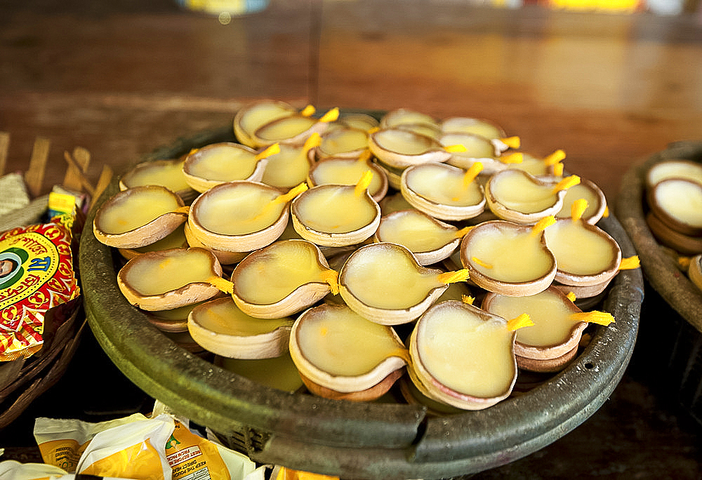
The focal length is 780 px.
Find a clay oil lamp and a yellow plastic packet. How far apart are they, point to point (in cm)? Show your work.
Clay oil lamp: pixel (392, 283), depth ≈ 43.4 cm
Yellow plastic packet: pixel (70, 438), depth ≈ 47.2 cm
Gap across the image ≈ 21.5 cm
Depth gap = 47.2 - 43.4 = 3.8 cm
Straight-line distance = sqrt(gap across the image^2 + depth gap^2) = sqrt(21.5^2 + 3.8^2) = 21.8 cm
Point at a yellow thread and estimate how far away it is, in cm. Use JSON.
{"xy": [594, 317], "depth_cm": 43.5}
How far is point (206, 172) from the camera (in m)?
0.511
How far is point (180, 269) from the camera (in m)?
0.457
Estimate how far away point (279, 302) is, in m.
0.422
